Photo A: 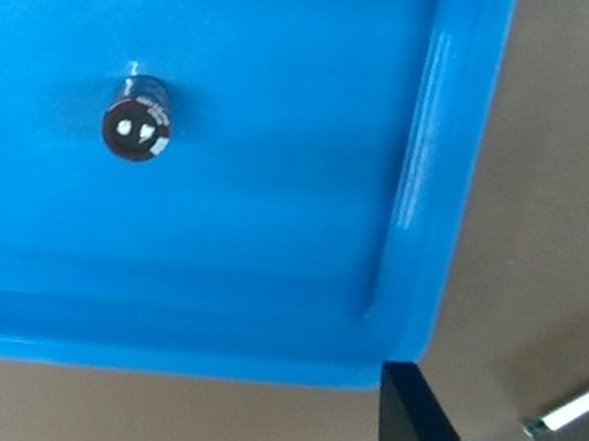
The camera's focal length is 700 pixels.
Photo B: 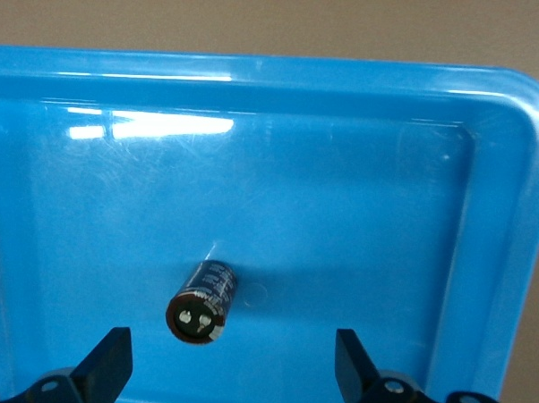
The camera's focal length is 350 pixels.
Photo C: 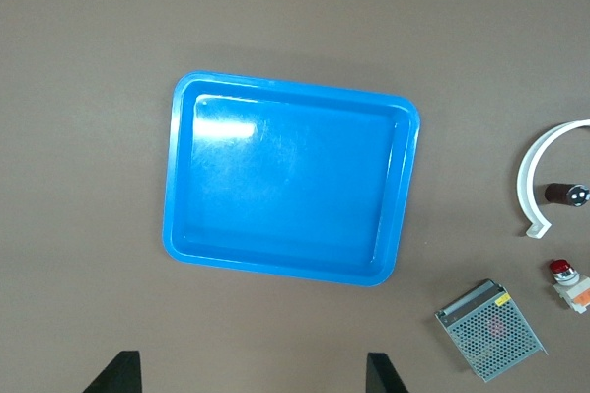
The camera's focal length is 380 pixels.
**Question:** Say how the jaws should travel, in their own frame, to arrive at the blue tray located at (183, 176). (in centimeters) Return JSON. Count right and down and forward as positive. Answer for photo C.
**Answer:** {"right_cm": -12, "down_cm": -10, "forward_cm": 39}

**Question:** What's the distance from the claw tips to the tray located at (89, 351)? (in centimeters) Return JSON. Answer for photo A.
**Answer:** {"value_cm": 21}

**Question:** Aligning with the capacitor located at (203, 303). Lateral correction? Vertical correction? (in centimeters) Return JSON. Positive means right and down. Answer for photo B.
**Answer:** {"right_cm": -1, "down_cm": -2}

